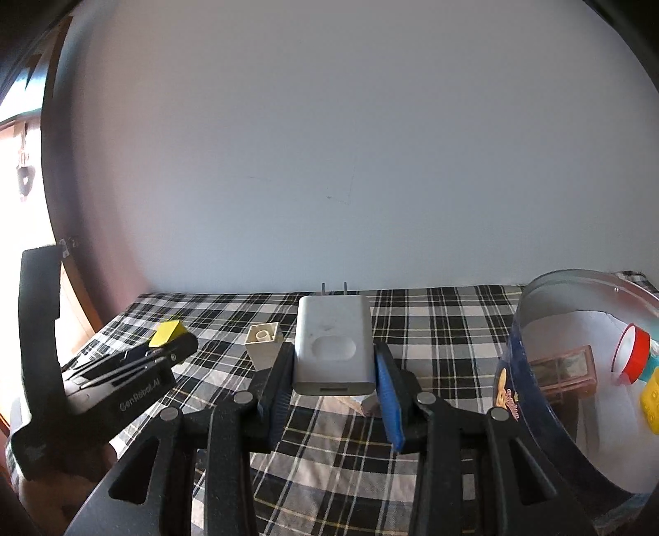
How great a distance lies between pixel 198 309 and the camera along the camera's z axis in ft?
1.29

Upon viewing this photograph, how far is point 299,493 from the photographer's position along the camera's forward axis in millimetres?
128

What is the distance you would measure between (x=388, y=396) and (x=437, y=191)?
0.27 meters

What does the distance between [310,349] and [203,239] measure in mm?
377

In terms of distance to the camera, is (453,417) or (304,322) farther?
(304,322)

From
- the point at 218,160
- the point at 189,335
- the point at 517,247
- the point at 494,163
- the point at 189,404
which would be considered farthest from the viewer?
the point at 218,160

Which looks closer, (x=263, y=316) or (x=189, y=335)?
(x=189, y=335)

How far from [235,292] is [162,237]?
20.3 centimetres

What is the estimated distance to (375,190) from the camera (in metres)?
0.30

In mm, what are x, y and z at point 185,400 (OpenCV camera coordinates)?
(-153, 122, 213)

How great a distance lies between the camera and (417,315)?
0.950ft

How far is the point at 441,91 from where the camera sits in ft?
0.70

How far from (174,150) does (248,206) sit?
192 millimetres

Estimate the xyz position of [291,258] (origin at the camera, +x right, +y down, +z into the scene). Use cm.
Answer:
(-6.1, -3.8, 37.2)

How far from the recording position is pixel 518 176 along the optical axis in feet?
0.77

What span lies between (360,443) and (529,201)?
0.34 m

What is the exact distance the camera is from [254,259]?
39.0cm

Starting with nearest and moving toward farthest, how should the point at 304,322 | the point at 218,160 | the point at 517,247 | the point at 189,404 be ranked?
the point at 304,322 → the point at 189,404 → the point at 517,247 → the point at 218,160

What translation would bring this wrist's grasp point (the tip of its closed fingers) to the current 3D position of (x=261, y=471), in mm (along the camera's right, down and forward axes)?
(-54, 104, 17)

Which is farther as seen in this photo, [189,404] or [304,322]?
[189,404]

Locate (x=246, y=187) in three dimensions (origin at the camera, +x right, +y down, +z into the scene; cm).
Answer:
(-12.6, -14.2, 33.8)

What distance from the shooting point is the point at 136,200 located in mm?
403

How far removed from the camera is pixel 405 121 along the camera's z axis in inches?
9.76

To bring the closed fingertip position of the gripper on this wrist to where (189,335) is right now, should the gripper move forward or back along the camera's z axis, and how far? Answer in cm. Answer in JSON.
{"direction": "forward", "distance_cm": 5.2}

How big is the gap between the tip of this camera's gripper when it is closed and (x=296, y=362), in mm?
28

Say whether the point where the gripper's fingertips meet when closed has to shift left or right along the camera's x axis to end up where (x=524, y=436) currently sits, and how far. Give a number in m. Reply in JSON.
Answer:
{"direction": "right", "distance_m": 0.058}

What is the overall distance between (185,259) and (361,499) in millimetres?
471
